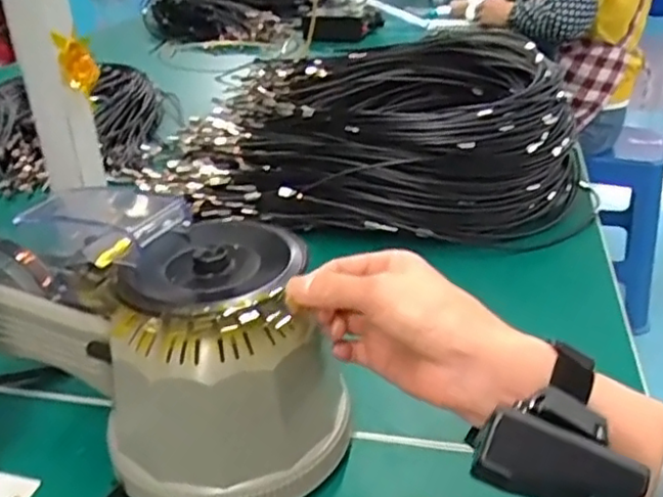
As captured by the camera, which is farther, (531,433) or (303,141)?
(303,141)

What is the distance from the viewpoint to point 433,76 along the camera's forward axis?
3.018ft

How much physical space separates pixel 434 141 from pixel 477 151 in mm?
46

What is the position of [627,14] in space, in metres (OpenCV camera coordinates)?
(0.692, -0.546, 1.544)

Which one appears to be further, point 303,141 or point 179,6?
point 179,6

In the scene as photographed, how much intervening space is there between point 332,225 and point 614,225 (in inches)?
64.80

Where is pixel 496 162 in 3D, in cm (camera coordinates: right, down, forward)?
(17.5, -9.2, 70.2)

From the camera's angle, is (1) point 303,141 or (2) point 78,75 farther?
(1) point 303,141

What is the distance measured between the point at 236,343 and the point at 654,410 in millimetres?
221

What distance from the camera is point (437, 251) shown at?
0.726 meters

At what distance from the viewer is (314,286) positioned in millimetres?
361

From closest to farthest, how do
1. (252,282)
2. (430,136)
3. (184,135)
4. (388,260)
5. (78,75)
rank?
(388,260) < (252,282) < (78,75) < (430,136) < (184,135)

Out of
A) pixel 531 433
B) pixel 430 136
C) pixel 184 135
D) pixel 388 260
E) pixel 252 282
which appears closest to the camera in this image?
pixel 531 433

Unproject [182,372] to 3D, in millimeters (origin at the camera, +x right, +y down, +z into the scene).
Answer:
(-83, 69, 372)

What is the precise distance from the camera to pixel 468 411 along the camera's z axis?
33.4 centimetres

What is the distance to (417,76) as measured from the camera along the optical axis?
93.0cm

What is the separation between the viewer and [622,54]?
157.8 cm

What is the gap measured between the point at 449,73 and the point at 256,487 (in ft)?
2.182

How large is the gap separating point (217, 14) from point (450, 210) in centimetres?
126.4

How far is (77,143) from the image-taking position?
1.666 feet

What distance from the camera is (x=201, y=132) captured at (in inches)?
30.57

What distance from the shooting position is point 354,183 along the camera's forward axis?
733 mm

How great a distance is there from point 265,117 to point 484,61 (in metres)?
0.293
